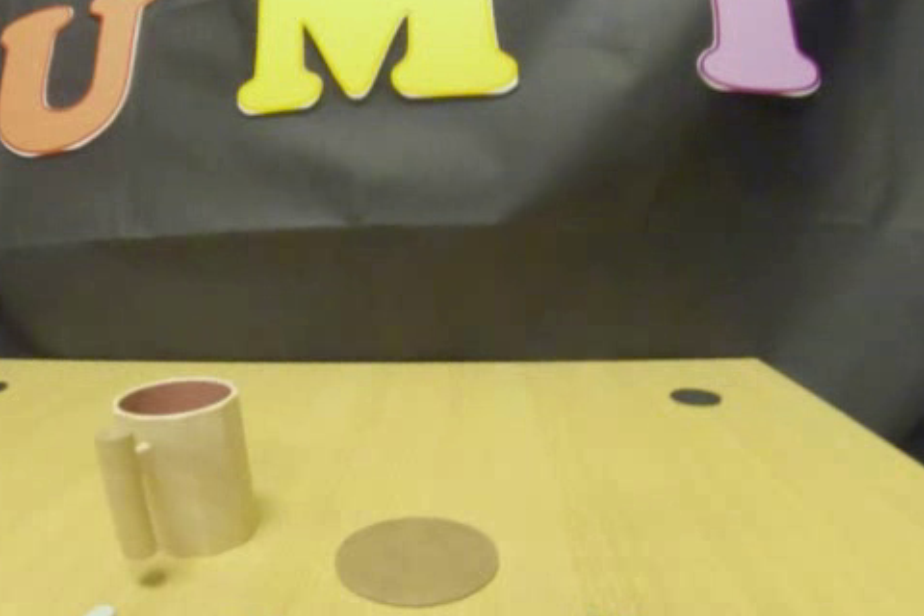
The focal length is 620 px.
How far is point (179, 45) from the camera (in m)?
0.660
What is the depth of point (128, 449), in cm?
26.0
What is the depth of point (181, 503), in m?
0.297
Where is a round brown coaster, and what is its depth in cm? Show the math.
Position in the image: (410, 559)
Edges: (335, 562), (497, 562)
Span in the image = 497 - 335 = 162 px
True span ≈ 8.6 cm
Depth = focal length * true span / span in the image = 620 * 8.6 / 162 = 32.9 cm
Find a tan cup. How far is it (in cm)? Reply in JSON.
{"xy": [172, 443], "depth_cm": 28.7}
